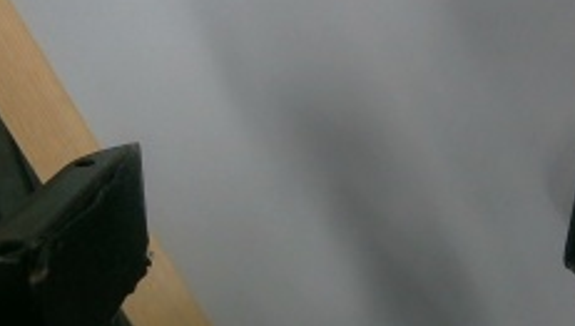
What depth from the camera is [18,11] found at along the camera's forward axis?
166 mm

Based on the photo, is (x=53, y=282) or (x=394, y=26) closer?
(x=53, y=282)

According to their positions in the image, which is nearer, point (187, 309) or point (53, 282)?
point (53, 282)

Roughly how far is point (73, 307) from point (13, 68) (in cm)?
12.7

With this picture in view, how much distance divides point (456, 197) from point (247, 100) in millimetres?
69

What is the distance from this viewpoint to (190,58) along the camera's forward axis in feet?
0.53

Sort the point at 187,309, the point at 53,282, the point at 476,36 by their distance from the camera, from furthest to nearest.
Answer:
the point at 187,309
the point at 476,36
the point at 53,282

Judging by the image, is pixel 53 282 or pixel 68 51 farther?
pixel 68 51

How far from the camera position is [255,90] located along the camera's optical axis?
16.2 centimetres

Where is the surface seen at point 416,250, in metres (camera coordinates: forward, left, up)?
(0.165, -0.040, -0.027)

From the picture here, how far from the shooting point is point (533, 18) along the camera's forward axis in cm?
15.1

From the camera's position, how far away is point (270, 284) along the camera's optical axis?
0.17 metres

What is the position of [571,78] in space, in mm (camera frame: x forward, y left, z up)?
(153, -82, 24)

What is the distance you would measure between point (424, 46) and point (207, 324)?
0.359 ft

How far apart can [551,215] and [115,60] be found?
0.457 ft

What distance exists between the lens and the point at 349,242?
0.545 ft

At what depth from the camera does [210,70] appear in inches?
6.41

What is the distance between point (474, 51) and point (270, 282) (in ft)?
0.31

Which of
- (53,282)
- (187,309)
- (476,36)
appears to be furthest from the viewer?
(187,309)

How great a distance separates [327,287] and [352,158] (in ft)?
0.14

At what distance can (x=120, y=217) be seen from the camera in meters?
0.09

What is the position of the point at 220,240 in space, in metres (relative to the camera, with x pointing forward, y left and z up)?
(0.170, 0.021, -0.024)

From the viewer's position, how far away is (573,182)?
0.515 ft
